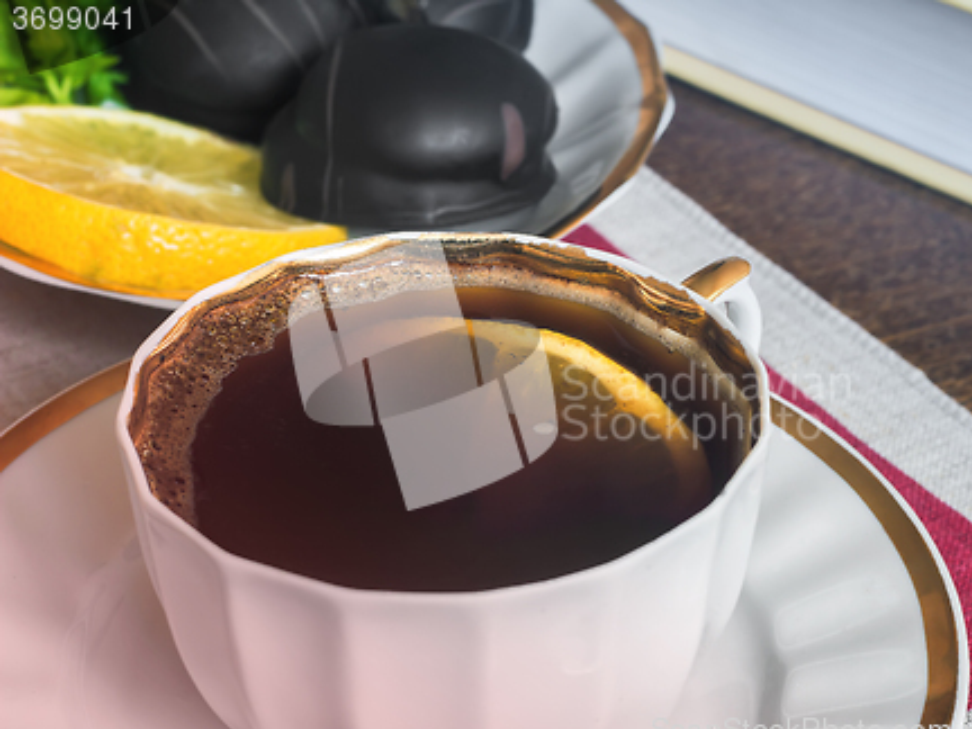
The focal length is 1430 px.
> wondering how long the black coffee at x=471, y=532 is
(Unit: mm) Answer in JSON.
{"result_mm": 74}
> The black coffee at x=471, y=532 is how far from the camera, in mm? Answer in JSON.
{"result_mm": 171}
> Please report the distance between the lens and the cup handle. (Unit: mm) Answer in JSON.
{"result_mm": 195}
